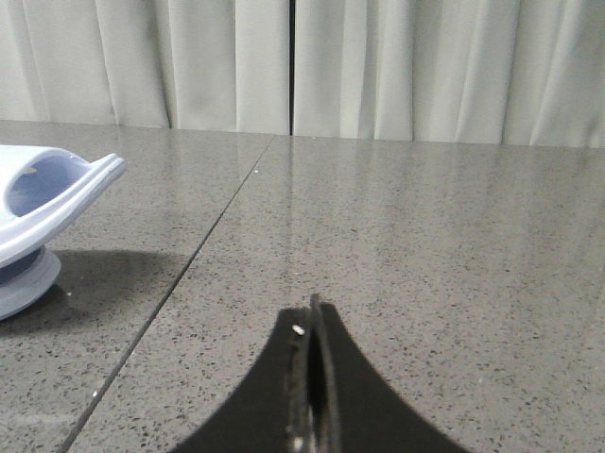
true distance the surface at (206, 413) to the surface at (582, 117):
0.721 metres
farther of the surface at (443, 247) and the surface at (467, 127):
The surface at (467, 127)
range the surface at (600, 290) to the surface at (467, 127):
0.434 metres
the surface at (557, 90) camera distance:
0.687 metres
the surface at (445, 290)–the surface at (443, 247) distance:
0.071 metres
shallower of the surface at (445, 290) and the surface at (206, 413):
The surface at (206, 413)
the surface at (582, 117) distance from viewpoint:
0.708 metres
